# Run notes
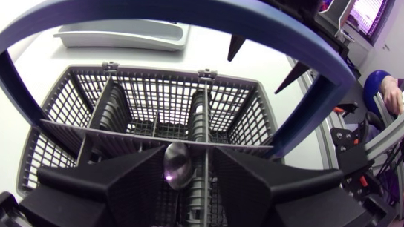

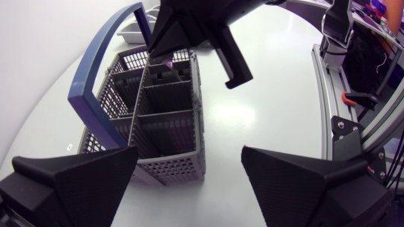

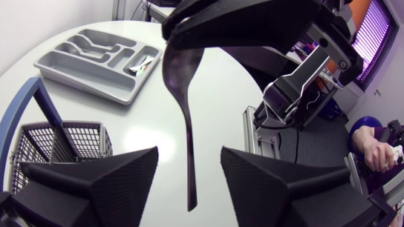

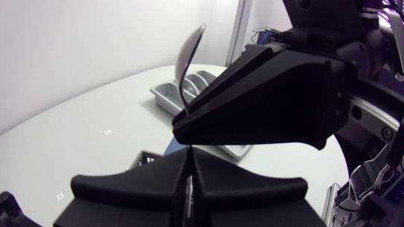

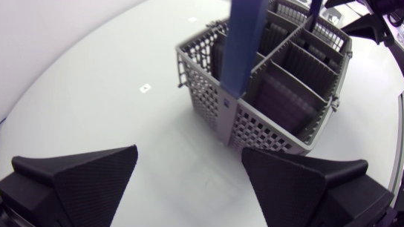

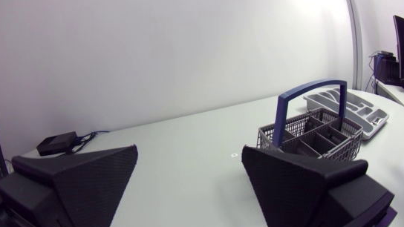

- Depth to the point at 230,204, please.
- approximately 306mm
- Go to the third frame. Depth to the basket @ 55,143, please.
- approximately 161mm
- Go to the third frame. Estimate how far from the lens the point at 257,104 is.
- approximately 558mm
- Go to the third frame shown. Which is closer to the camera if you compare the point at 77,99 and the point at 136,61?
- the point at 77,99
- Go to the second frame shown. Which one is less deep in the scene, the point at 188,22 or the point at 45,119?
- the point at 188,22
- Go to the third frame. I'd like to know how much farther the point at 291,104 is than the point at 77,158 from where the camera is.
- approximately 103mm
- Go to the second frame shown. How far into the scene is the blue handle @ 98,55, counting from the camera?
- approximately 107mm
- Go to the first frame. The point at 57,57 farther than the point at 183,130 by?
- approximately 69mm
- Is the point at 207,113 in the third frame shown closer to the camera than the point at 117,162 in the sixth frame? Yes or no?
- no
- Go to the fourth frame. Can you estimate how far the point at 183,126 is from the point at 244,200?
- approximately 55mm
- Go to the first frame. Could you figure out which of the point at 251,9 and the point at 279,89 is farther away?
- the point at 279,89
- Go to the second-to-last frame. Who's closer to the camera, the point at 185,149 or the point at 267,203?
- the point at 267,203
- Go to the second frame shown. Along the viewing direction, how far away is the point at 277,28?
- approximately 524mm
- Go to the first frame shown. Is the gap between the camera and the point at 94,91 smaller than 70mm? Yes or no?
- no
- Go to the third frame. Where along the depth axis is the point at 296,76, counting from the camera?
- approximately 351mm
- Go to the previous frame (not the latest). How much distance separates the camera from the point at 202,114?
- approximately 234mm
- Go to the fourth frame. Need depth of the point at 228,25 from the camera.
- approximately 1131mm
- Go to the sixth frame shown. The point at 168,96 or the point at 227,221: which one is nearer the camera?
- the point at 227,221
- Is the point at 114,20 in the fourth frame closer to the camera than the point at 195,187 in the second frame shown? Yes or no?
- no
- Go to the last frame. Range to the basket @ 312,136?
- approximately 301mm
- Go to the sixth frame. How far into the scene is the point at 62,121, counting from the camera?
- approximately 683mm
